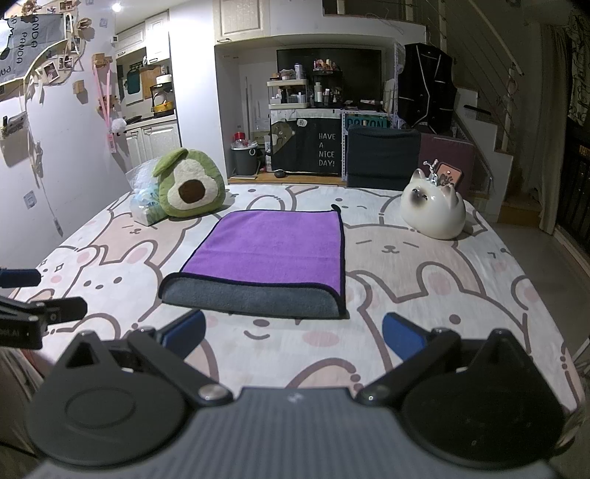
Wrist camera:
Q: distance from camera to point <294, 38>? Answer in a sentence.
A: Point <294, 38> appears at a camera distance of 1.69m.
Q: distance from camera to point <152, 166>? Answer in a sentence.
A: Point <152, 166> appears at a camera distance of 0.64m.
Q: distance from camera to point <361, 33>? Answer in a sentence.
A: Point <361, 33> appears at a camera distance of 1.50m.
